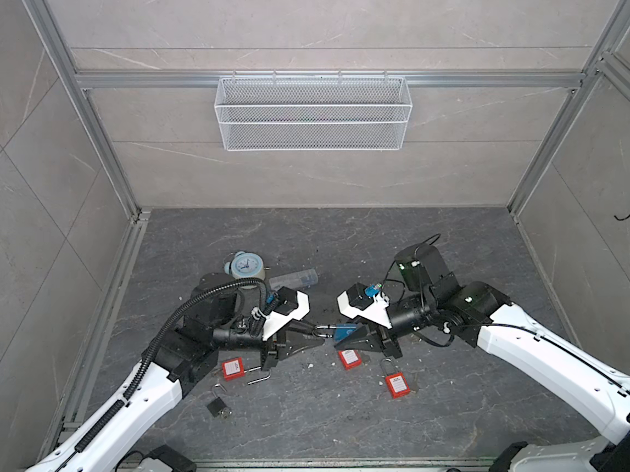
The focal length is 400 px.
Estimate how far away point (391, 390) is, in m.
0.869
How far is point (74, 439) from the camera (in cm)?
44.5
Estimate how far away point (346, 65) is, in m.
0.931
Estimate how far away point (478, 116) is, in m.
1.026
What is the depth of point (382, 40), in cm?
87.6
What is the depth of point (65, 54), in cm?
88.1
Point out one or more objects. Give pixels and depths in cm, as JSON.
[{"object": "red padlock right outer", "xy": [398, 386], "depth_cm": 87.1}, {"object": "small black padlock", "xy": [218, 408], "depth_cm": 85.2}, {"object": "red padlock long shackle", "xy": [232, 369], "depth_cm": 89.2}]
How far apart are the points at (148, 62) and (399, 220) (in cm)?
78.7
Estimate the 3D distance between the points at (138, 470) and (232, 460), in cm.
23.2
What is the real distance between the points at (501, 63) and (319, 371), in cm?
82.7
